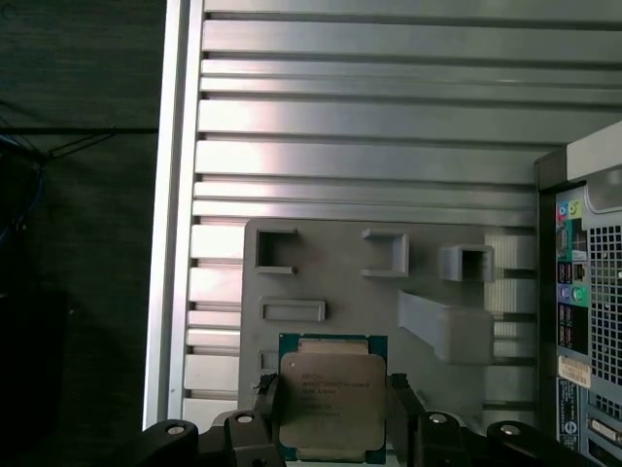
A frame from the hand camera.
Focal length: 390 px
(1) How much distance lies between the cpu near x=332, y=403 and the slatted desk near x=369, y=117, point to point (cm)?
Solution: 28.0
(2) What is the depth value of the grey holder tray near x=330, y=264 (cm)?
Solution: 34.9
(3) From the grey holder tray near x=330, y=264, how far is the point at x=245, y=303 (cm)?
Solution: 8.5
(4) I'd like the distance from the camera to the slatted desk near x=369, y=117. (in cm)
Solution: 36.3
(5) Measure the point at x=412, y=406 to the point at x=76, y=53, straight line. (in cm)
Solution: 154.6
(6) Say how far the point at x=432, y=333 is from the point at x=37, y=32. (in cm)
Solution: 160.9
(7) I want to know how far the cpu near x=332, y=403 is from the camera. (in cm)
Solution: 15.3
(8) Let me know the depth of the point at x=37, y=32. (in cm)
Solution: 127.2
